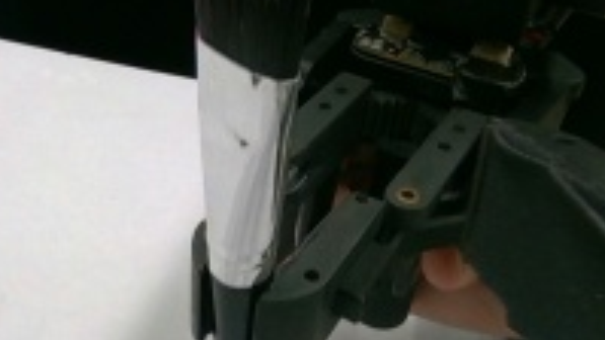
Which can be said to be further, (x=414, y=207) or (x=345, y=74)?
(x=345, y=74)

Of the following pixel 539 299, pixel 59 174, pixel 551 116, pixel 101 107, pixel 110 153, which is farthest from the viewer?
pixel 101 107

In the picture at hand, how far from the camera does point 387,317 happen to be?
0.729ft

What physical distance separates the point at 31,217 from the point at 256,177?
28.4cm

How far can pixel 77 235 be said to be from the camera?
336mm

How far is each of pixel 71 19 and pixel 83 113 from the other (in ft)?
2.143

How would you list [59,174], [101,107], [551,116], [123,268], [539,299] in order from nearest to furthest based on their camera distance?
[539,299], [551,116], [123,268], [59,174], [101,107]

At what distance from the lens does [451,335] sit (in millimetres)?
322

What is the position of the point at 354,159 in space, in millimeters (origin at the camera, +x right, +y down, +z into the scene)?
(15, -3, 215)

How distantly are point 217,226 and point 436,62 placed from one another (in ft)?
0.386

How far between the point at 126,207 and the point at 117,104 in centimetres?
14.1

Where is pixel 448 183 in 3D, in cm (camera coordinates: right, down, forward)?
(3.3, 0.3, 16.4)

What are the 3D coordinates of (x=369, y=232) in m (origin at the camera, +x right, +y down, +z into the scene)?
(0.014, 0.013, 0.146)

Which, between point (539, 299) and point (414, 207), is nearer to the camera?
point (539, 299)

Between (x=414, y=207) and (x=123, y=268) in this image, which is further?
(x=123, y=268)

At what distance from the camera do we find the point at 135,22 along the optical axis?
0.994 m

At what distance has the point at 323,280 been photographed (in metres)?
0.129

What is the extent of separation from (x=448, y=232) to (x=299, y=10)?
94 millimetres

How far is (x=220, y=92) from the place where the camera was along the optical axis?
3.52 inches

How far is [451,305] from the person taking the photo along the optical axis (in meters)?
0.237

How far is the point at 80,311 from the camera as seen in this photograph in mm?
287

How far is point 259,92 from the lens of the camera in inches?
3.42

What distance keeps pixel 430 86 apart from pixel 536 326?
11.2 cm
